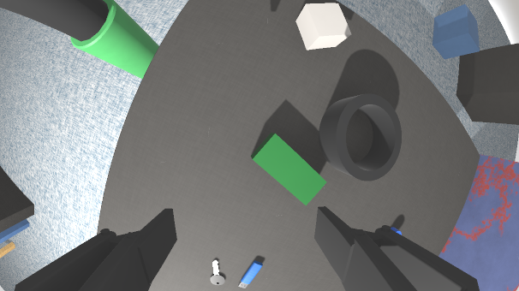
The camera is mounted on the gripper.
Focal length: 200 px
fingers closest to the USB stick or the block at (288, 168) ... the block
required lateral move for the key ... left
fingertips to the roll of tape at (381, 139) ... right by 7.1 inches; up by 2.0 inches; forward by 4.8 inches
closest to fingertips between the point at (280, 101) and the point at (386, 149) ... the point at (280, 101)
